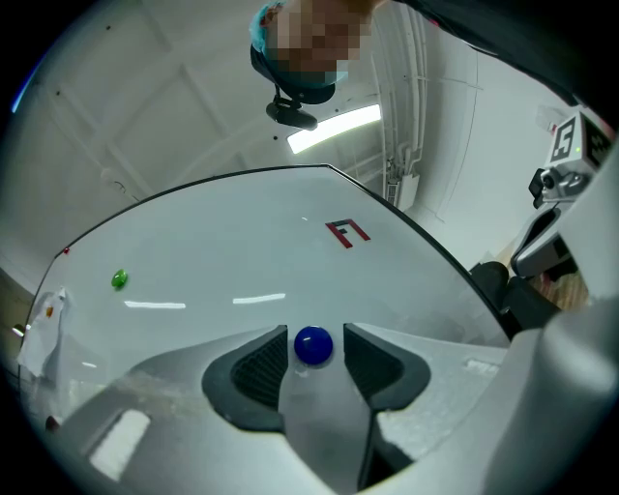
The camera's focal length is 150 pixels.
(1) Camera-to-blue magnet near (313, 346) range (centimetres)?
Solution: 9.6
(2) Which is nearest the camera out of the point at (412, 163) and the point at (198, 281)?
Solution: point at (198, 281)
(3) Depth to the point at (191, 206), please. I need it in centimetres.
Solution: 23.6
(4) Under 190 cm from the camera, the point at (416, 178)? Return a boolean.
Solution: false
